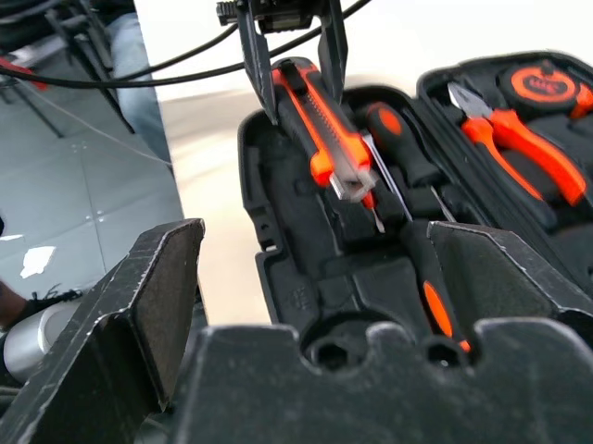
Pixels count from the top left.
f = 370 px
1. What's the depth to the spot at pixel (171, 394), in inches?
Approx. 2.7 inches
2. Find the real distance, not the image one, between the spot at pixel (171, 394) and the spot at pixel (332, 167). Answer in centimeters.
Approx. 15.1 centimeters
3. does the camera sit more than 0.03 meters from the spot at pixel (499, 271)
Yep
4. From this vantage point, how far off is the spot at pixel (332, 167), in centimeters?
Approx. 20.0 centimeters
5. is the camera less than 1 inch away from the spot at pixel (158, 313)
Nope
